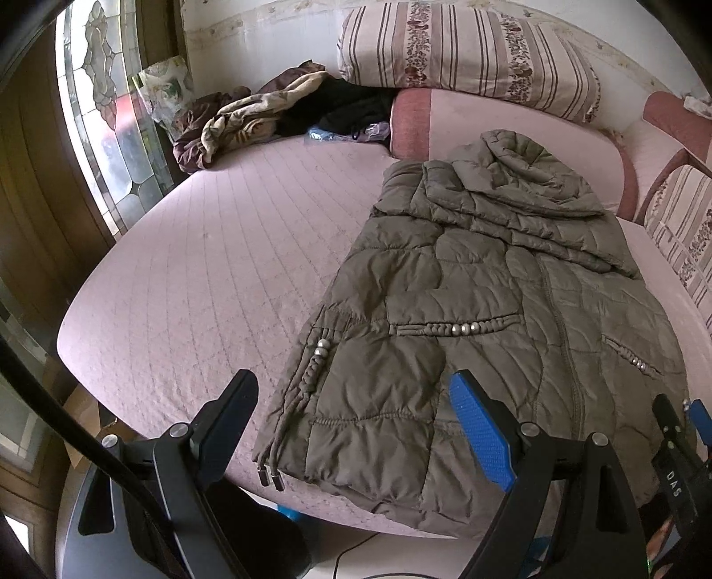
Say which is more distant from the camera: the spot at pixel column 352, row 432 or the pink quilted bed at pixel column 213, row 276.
The pink quilted bed at pixel column 213, row 276.
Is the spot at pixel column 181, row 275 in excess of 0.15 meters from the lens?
Yes.
